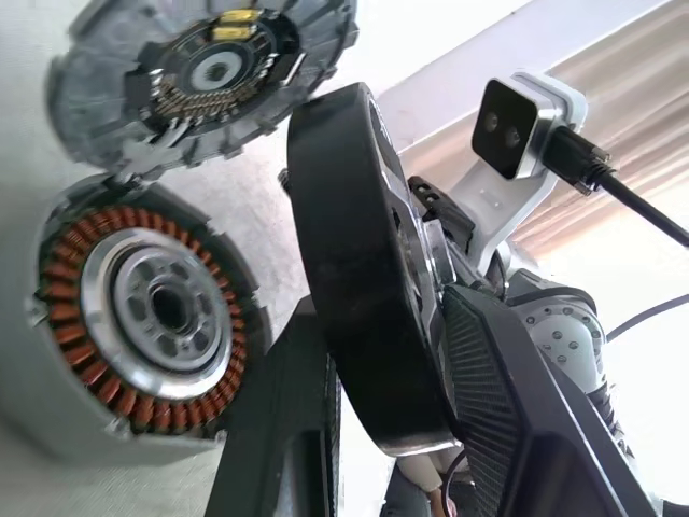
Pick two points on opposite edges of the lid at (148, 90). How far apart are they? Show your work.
True size ~ 7.0 cm
Opposite edges: (48, 90), (312, 90)
Size in the image = 312 - 48 = 264 px
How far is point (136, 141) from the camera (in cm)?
11.5
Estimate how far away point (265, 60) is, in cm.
11.2
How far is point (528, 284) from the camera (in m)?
0.26
